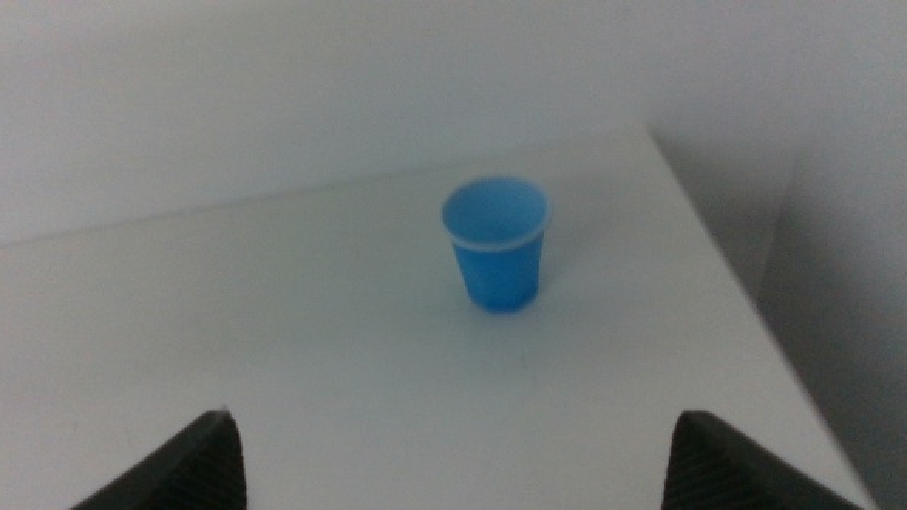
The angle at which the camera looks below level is 42°.
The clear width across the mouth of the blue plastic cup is 6.1 centimetres.
